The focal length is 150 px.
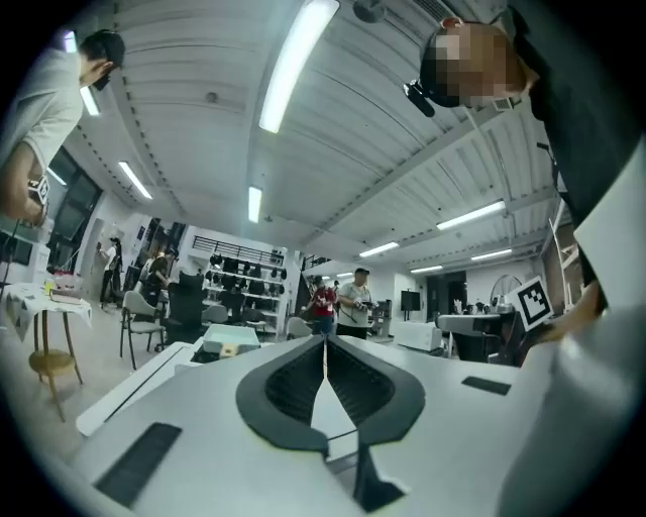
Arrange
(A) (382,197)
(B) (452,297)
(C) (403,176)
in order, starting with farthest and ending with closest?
(B) (452,297), (A) (382,197), (C) (403,176)

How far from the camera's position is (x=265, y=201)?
2895 mm

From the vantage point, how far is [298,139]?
1.621 meters

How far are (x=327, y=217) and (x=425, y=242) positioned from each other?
7.810 ft

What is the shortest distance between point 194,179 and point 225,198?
772mm

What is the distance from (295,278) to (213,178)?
10.242 ft

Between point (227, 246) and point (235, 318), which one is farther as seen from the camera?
point (227, 246)

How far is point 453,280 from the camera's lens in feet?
12.405

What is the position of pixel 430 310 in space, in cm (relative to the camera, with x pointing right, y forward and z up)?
(320.9, 395.1, -153.0)

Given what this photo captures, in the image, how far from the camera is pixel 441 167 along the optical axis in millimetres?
1512

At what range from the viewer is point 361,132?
1428 mm

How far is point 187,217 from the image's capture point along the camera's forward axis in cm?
361.2

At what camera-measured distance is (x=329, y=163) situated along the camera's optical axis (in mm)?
1926

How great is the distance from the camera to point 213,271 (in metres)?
3.155

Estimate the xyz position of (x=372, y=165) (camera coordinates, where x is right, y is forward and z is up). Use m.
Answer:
(0.661, 1.833, 1.304)

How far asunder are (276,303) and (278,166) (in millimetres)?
3250

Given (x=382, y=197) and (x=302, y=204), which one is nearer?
(x=382, y=197)
